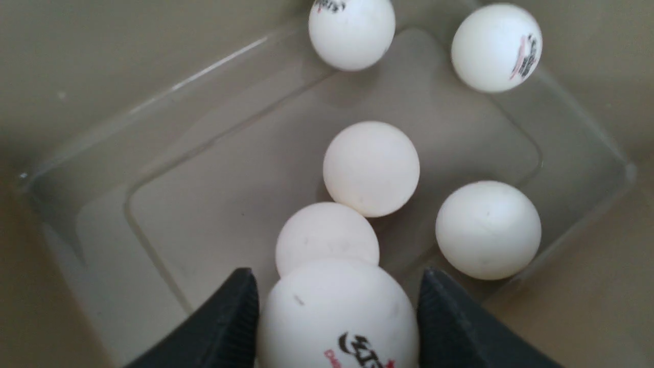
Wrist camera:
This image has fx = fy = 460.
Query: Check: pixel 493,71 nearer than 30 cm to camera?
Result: yes
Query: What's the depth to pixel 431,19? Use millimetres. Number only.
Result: 251
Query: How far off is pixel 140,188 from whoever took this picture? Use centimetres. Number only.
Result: 20.5
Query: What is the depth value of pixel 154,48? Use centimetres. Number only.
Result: 20.0
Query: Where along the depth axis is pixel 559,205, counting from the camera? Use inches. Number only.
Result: 8.6
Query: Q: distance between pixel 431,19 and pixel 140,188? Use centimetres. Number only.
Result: 17.3
